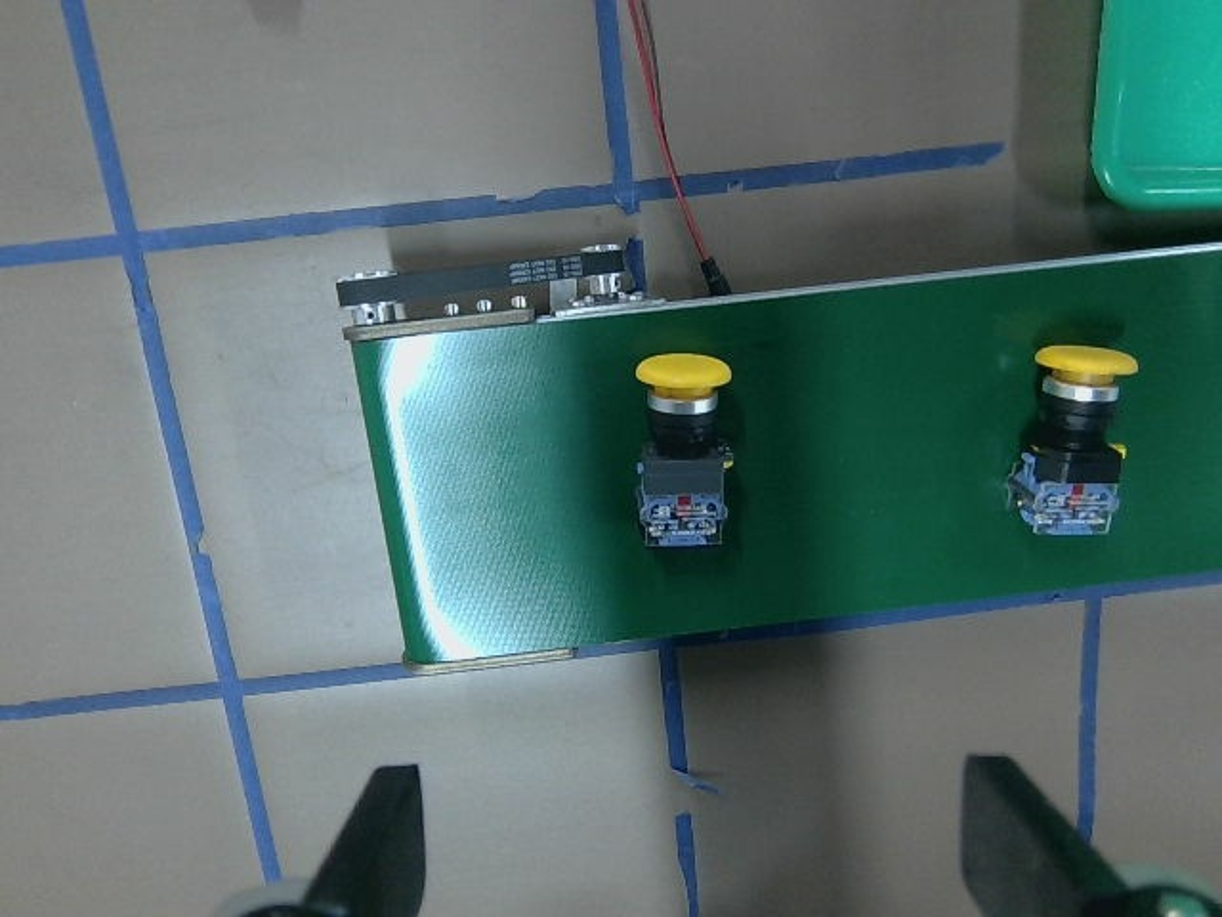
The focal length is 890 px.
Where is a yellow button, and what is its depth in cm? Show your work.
Position in the image: (684, 377)
Edge pixels: (636, 376), (730, 376)
Size in the image = 730 − 636 = 94 px
True size ≈ 3.8 cm
Depth = focal length × true size / size in the image = 890 × 3.8 / 94 = 36.0 cm
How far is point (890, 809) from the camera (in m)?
0.52
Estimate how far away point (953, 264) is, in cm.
44.2
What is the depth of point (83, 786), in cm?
49.3
